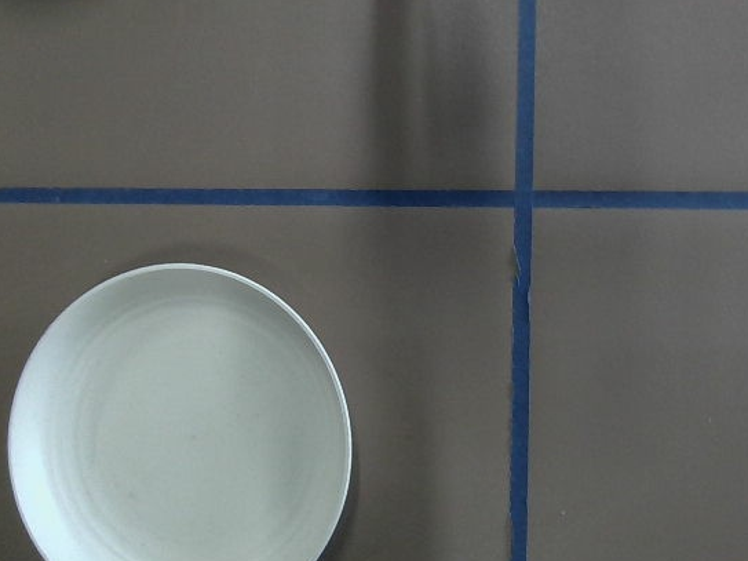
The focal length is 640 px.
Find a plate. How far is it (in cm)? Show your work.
Position in the image: (182, 434)
Endpoints: (8, 432), (350, 432)
Size in the image = 350 − 8 = 342 px
Actual size ≈ 20.3 cm
Distance from the camera = focal length × actual size / size in the image = 640 × 20.3 / 342 = 38.0 cm
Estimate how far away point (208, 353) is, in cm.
38.3
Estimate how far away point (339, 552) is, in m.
0.373
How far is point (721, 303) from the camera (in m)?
0.354
